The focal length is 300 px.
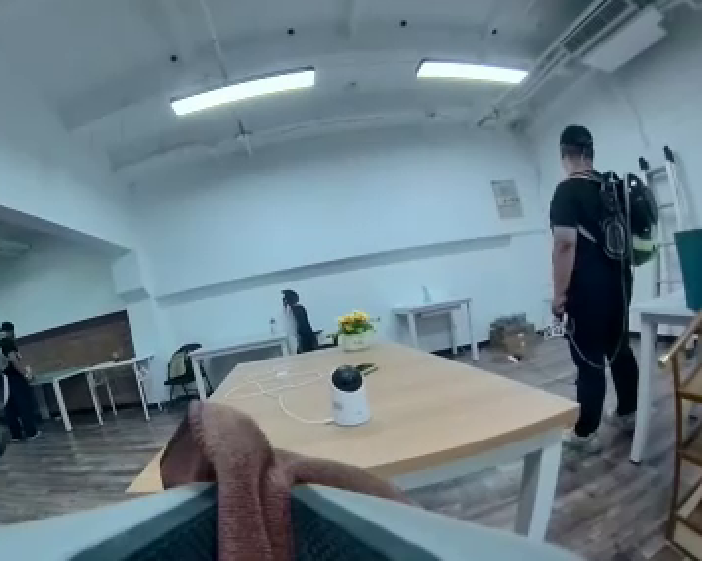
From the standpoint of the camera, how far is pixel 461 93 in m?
3.810

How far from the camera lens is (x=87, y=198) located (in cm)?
227.0

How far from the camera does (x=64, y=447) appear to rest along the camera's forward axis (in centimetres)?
179.0

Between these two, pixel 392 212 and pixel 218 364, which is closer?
pixel 218 364

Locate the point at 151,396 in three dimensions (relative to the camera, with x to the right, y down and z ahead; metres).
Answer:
(-2.518, 1.452, 3.049)

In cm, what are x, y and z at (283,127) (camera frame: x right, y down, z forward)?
(-69.6, -180.7, 334.2)

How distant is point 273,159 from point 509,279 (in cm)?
350.6

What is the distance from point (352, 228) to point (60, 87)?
347.4cm

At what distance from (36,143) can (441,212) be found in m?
4.457

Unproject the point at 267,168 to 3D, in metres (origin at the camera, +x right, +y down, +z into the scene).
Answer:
(-0.981, -1.436, 3.646)

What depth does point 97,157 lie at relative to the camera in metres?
2.538

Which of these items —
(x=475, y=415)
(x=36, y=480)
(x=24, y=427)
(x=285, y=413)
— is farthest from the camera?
(x=24, y=427)

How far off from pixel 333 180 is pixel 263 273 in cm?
145.6

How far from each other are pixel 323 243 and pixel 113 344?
310.0 cm

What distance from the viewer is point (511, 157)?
14.381ft

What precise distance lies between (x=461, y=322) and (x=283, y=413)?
3704 millimetres

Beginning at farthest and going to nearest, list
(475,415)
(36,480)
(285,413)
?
(36,480), (285,413), (475,415)

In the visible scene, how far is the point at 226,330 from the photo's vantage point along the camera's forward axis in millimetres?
3467

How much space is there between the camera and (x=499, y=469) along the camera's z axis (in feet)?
4.440

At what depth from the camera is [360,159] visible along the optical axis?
12.793ft

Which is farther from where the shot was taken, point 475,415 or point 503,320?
point 503,320

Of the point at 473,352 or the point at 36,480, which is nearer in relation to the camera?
the point at 36,480

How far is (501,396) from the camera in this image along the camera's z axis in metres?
0.586
